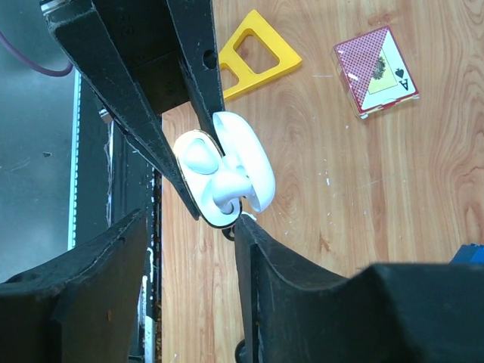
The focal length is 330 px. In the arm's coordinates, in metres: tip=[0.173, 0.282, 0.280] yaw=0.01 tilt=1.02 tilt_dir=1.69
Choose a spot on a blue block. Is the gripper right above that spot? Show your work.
Blue block: pixel (473, 253)
Where the gripper would land: (239, 220)
Offset right in the image ≈ 0.236 m
Offset up in the image ≈ -0.036 m
Image right, in the arm's axes = (cos(yaw), sin(yaw)) = (cos(0.01), sin(0.01)) = (1.000, 0.010)
Image up, in the arm's axes = (-sin(yaw), cos(yaw)) = (-0.010, 1.000)
Move = offset right · image right + offset up · image up = 0.236 · (1.000, 0.010) + (-0.036) · (-0.010, 1.000) = (0.236, -0.034) m
Goal = tip + move = (0.173, 0.282) + (0.236, -0.034) = (0.409, 0.248) m
Distance to move = √(0.236² + (-0.034)²) = 0.238 m
Lined up (within 0.02 m)? 0.238 ≥ 0.02, so no
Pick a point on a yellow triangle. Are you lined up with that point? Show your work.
Yellow triangle: pixel (255, 26)
Where the gripper would land: (239, 220)
Offset right in the image ≈ 0.028 m
Offset up in the image ≈ 0.246 m
Image right, in the arm's axes = (cos(yaw), sin(yaw)) = (cos(0.01), sin(0.01)) = (1.000, 0.010)
Image up, in the arm's axes = (-sin(yaw), cos(yaw)) = (-0.010, 1.000)
Move = offset right · image right + offset up · image up = 0.028 · (1.000, 0.010) + 0.246 · (-0.010, 1.000) = (0.026, 0.246) m
Goal = tip + move = (0.173, 0.282) + (0.026, 0.246) = (0.199, 0.528) m
Distance to move = √(0.026² + 0.246²) = 0.247 m
Lined up (within 0.02 m)? 0.247 ≥ 0.02, so no
